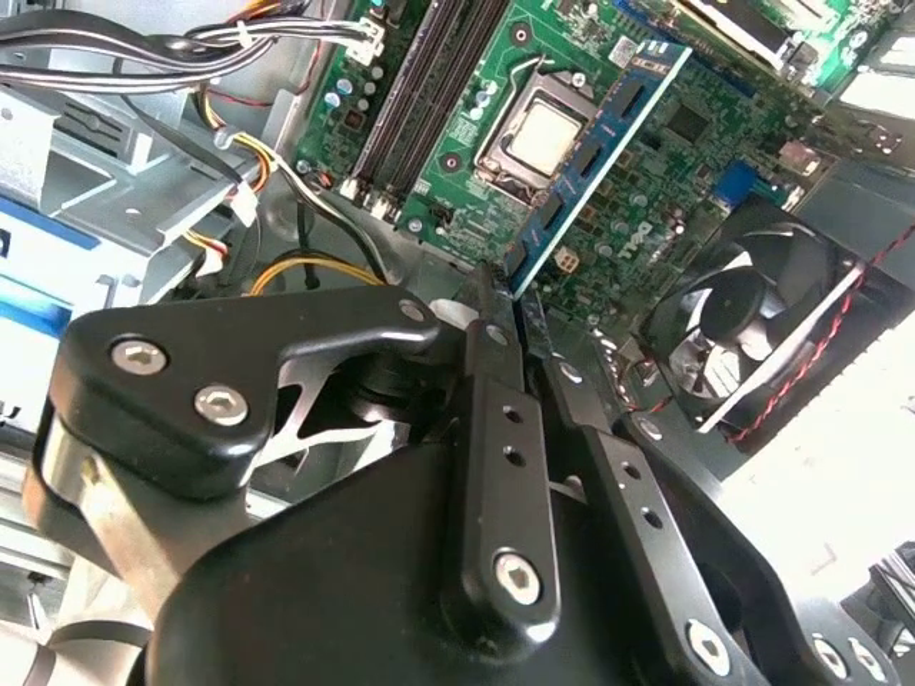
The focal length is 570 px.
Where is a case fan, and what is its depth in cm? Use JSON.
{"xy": [758, 313], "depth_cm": 24.4}
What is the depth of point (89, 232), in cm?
19.2
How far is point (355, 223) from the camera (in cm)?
34.5
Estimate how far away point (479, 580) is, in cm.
6.3
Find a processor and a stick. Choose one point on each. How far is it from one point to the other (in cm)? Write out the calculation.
Processor: at (542, 132), depth ≈ 31.0 cm
Stick: at (599, 159), depth ≈ 15.2 cm
Offset across the image ≈ 6.6 cm
Depth offset = 31.0 − 15.2 = 15.8 cm
Straight-line distance = √(offset across the image² + depth offset²) = √(6.6² + 15.8²) = 17.1 cm
